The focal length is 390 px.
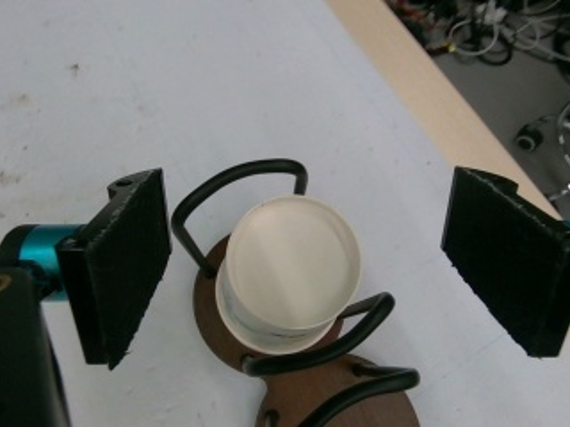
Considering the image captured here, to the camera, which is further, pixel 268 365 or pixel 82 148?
pixel 82 148

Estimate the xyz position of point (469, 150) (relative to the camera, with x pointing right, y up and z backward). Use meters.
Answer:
(0.173, 0.059, -0.366)

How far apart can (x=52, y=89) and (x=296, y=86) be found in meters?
0.213

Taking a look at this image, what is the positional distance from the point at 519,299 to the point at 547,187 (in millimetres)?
1242

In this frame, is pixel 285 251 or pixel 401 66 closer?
pixel 285 251

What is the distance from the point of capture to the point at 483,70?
49.30 inches

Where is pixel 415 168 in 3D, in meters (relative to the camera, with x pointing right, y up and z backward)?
(0.111, 0.039, -0.332)

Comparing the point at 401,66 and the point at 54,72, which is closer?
the point at 54,72

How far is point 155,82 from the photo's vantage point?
340 millimetres

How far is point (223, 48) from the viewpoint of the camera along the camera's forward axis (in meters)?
0.360

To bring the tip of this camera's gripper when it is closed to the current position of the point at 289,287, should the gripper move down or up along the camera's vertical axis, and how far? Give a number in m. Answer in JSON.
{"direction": "down", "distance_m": 0.021}

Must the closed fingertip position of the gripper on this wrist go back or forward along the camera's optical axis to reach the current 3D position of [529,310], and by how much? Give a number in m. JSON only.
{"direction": "back", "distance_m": 0.031}

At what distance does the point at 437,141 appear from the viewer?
1.198ft

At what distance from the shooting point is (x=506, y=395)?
10.71 inches

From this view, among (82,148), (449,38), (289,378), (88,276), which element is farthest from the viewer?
(449,38)

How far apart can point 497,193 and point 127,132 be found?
298mm

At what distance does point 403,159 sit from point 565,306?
0.269 metres

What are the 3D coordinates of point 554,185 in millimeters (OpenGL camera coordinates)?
(769, 79, -1113)

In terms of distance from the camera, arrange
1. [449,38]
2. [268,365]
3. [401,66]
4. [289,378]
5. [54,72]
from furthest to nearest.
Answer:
[449,38] → [401,66] → [54,72] → [289,378] → [268,365]

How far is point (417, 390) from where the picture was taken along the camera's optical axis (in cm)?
26.8

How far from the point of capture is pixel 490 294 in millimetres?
95

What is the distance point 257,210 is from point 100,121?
0.764 feet

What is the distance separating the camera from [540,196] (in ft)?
1.173

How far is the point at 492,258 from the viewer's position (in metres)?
0.094

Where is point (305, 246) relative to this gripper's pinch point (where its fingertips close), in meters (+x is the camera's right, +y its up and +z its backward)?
(0.002, -0.007, -0.040)

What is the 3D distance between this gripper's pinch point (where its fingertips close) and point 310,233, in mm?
43

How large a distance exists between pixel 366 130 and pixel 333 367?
19.7cm
